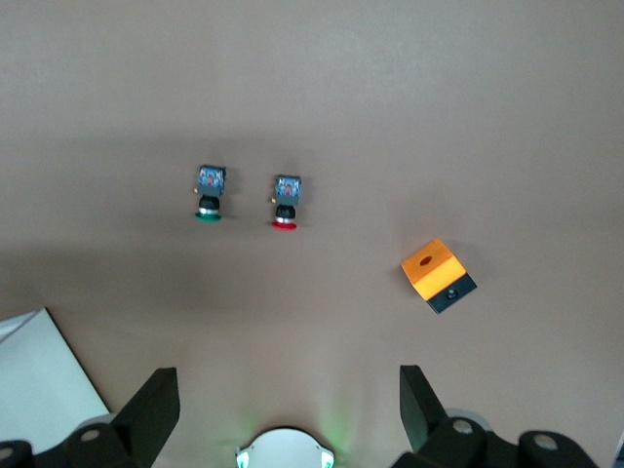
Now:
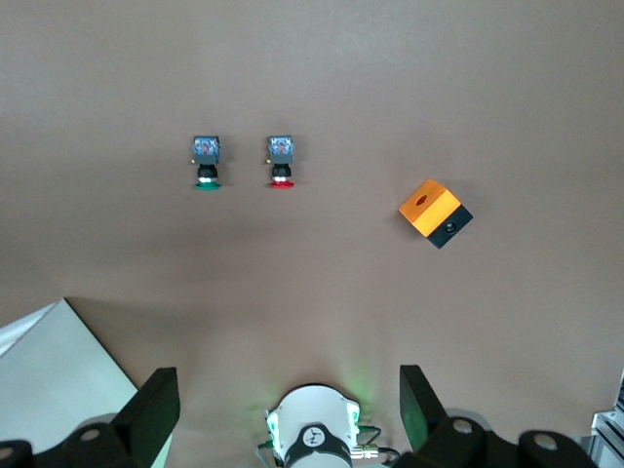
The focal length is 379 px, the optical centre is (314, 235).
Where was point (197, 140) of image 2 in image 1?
[203, 171]
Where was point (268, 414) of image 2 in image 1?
[239, 452]
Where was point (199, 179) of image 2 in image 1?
[199, 210]
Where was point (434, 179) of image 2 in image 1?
[441, 240]
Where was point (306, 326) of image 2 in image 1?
[290, 368]
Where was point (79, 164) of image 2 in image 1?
[79, 177]
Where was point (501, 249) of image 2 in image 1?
[502, 317]
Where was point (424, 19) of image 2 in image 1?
[452, 79]
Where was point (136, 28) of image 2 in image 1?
[155, 51]
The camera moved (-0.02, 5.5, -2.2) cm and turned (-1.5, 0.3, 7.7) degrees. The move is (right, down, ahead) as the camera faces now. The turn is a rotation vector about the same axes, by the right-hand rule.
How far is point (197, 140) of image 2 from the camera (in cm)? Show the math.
Same point in image 1: (203, 171)
Lens distortion: small
With the camera's turn undone = (203, 171) rotated by (1.5, -0.3, -7.7) degrees = (192, 176)
Parallax in y = 176 − 140 = 36 px
Pixels from centre = 176 − 235 = -59 px
Depth = (focal length × move down − pixels from centre × move ahead) ÷ parallax = (379 × 5.5 − (-59) × (-2.2)) ÷ 36 = (2084.5 − 129.8) ÷ 36 = 1954.7 ÷ 36 = 54.3 cm
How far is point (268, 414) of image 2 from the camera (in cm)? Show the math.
Same point in image 1: (239, 452)
Lens distortion: small
With the camera's turn undone = (239, 452) rotated by (1.5, -0.3, -7.7) degrees = (267, 447)
Parallax in y = 447 − 414 = 33 px
Pixels from centre = 447 − 235 = 212 px
Depth = (focal length × move down − pixels from centre × move ahead) ÷ parallax = (379 × 5.5 − 212 × (-2.2)) ÷ 33 = (2084.5 − (-466.4)) ÷ 33 = 2550.9 ÷ 33 = 77.3 cm
